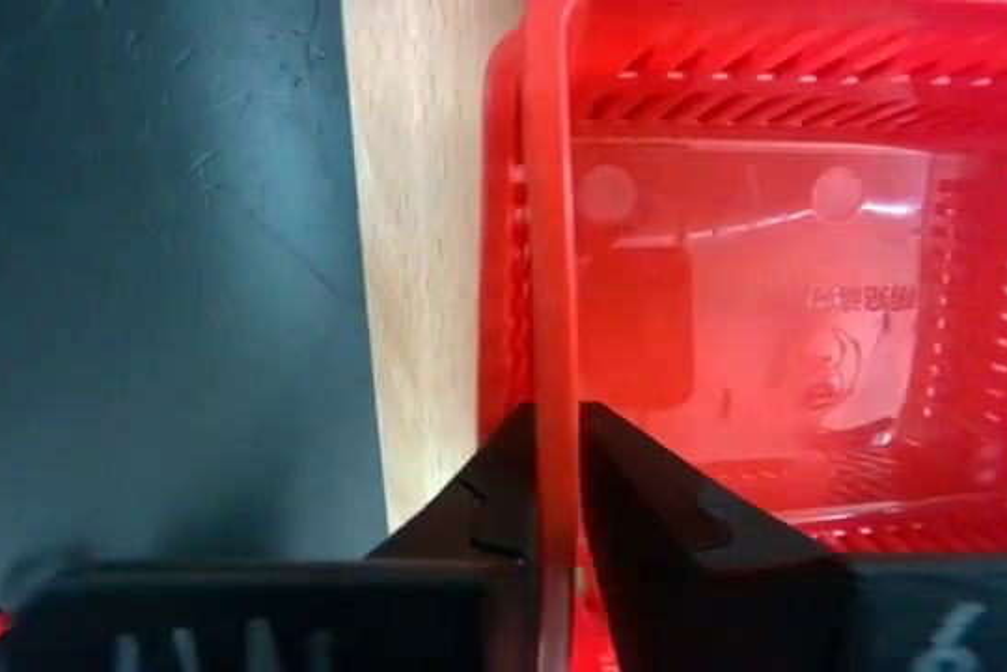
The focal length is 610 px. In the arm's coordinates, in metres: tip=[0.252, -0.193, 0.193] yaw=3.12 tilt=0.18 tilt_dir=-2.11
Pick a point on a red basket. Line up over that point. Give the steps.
Red basket: at (802, 180)
Going straight down, the gripper lands at: (502, 288)
Gap right in the image ≈ 0.069 m
Gap up in the image ≈ 0.047 m
Image right, in the arm's axes = (cos(yaw), sin(yaw)) = (cos(3.12), sin(3.12)) = (-1.000, 0.022)
Image up, in the arm's axes = (-sin(yaw), cos(yaw)) = (-0.022, -1.000)
Move = gap right × image right + gap up × image up = 0.069 × (-1.000, 0.022) + 0.047 × (-0.022, -1.000) = (-0.070, -0.045) m
New position = tip + move = (0.252, -0.193) + (-0.070, -0.045) = (0.182, -0.238) m
Length of the move = √((-0.070)² + (-0.045)²) = 0.083 m
Lined up to begin with (within 0.02 m)? 0.083 ≥ 0.02, so no
